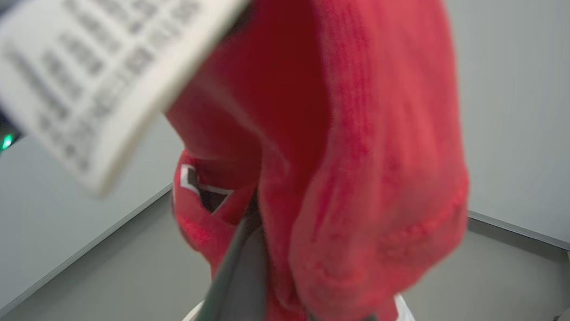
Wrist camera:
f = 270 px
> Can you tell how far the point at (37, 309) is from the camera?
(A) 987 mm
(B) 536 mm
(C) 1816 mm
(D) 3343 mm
B
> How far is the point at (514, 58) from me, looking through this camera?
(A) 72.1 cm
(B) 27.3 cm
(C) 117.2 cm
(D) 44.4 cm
D
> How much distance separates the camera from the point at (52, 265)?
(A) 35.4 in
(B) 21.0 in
B
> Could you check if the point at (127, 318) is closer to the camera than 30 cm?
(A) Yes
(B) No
B
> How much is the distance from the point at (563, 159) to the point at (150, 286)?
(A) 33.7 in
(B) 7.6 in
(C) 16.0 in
A
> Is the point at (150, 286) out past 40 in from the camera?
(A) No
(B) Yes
A
